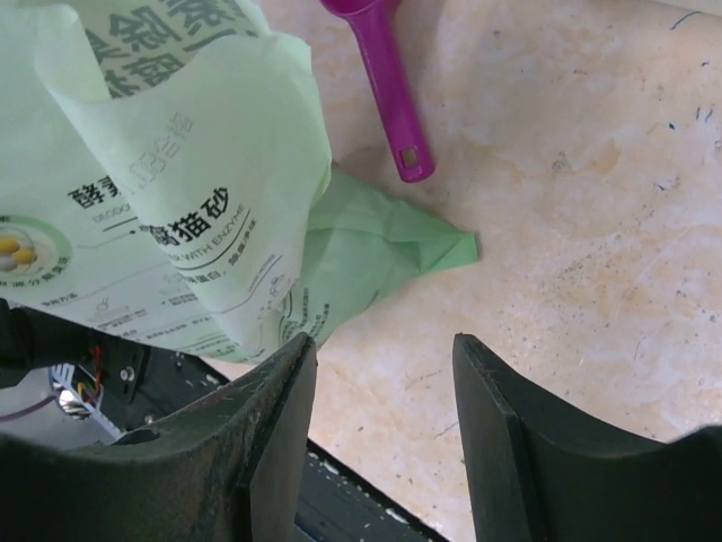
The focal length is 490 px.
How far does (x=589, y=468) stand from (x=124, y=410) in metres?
0.548

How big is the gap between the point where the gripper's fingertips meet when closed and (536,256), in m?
0.186

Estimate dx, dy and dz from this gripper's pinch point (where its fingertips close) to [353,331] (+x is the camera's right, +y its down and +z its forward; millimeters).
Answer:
(-13, 25, 226)

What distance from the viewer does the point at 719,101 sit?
0.247 m

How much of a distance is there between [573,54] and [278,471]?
29.1cm

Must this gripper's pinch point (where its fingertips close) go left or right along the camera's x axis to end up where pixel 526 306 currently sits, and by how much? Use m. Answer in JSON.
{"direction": "right", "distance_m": 0.098}

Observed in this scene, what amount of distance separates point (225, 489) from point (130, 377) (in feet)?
1.585

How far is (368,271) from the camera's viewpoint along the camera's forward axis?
31.6 cm

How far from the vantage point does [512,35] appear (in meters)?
0.303

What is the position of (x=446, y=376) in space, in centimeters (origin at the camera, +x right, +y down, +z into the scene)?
(6.0, 7.4, 33.6)

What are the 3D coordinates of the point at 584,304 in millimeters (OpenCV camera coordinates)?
(137, 20, 287)

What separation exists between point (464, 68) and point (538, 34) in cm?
5.0

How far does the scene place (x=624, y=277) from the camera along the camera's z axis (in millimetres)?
275

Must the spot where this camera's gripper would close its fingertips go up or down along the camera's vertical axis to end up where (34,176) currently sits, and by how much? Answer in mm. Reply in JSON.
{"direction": "up", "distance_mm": 53}

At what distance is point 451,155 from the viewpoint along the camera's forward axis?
32.7cm

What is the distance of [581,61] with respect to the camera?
283mm

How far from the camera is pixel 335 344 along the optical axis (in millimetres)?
384

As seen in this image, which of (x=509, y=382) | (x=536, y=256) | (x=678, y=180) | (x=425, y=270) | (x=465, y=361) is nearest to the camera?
(x=509, y=382)

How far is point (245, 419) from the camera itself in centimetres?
8.4

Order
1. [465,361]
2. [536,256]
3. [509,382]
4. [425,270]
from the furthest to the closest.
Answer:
[425,270], [536,256], [465,361], [509,382]

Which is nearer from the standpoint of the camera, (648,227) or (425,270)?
(648,227)

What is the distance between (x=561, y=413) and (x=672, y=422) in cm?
24.0

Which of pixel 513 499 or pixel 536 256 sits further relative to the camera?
pixel 536 256

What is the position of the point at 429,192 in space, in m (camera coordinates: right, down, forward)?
(0.048, -0.054, 0.337)

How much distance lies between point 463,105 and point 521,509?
0.970 ft

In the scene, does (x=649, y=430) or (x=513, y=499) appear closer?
(x=513, y=499)

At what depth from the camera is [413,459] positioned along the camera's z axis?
35.2 cm
